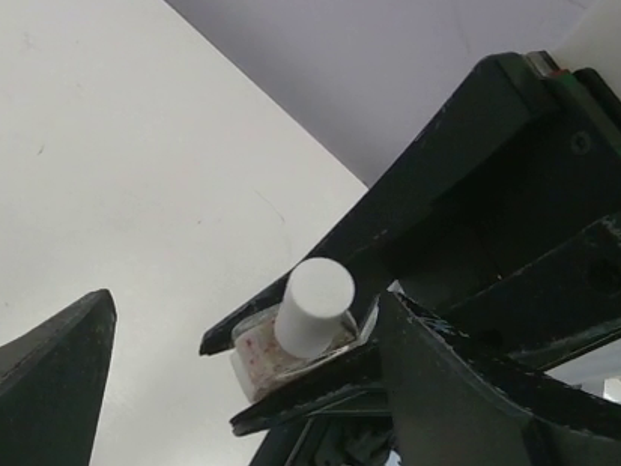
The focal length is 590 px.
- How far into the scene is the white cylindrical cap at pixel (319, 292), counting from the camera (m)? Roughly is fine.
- 0.14 m
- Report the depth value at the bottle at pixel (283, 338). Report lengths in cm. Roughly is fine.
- 16 cm
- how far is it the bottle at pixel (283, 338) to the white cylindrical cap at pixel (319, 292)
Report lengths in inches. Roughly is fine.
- 1 in
